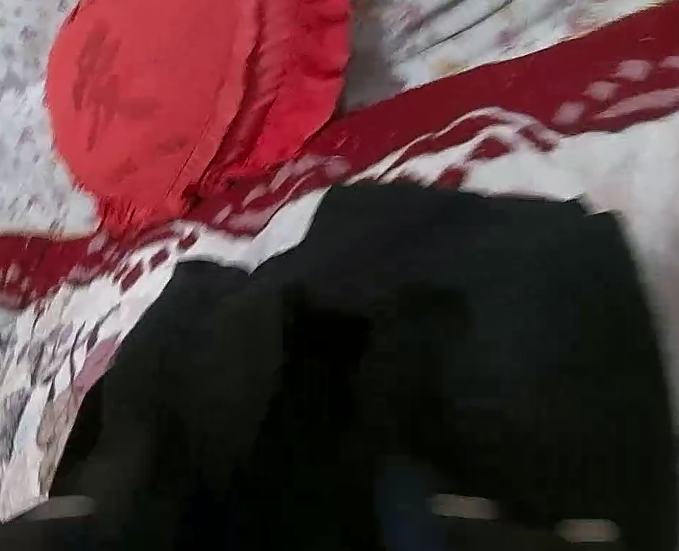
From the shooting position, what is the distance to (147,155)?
0.374 m

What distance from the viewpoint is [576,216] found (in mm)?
148

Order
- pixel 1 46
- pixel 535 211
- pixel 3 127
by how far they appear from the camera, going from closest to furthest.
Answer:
pixel 535 211 < pixel 1 46 < pixel 3 127

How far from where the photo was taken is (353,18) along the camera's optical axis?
36.1 cm

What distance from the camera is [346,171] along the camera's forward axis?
0.289 metres

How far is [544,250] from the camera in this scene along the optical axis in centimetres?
14.2

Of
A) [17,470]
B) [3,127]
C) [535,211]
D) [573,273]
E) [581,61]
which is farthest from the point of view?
[3,127]

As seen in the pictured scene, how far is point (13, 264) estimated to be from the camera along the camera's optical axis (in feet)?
1.831

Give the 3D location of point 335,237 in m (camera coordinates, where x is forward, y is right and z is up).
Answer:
(0.187, -0.001, 0.016)

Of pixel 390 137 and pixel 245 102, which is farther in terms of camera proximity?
pixel 245 102

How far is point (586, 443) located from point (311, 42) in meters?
0.327

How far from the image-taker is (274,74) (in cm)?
32.9

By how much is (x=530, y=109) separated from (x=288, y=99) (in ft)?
0.640

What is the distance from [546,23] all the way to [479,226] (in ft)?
0.929

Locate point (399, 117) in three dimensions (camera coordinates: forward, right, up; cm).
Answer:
(30.8, 4.7, 11.5)

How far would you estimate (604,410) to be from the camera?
0.348ft

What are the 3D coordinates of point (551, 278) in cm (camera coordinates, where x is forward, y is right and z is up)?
(13.5, 7.1, 0.0)

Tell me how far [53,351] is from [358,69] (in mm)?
410

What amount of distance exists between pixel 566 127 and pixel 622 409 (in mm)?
172

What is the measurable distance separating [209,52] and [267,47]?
0.159ft

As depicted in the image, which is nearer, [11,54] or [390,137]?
[390,137]

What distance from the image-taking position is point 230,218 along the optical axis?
1.108 ft

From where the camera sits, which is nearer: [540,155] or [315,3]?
[540,155]
